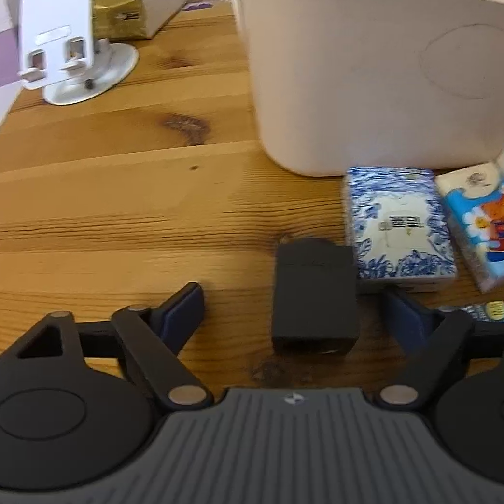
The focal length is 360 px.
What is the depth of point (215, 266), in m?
0.172
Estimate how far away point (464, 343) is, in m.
0.079
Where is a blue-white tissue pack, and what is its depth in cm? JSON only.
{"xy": [395, 226], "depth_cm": 16.0}
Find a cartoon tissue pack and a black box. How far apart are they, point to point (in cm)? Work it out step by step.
Cartoon tissue pack: at (494, 224), depth ≈ 16.1 cm
Black box: at (314, 294), depth ≈ 13.2 cm
Offset across the image ≈ 9.5 cm
Depth offset = 16.1 - 13.2 = 2.9 cm
Total distance = √(offset across the image² + depth offset²) = √(9.5² + 2.9²) = 9.9 cm
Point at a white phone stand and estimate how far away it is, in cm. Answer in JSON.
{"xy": [62, 28], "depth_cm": 20.5}
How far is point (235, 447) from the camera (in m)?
0.046
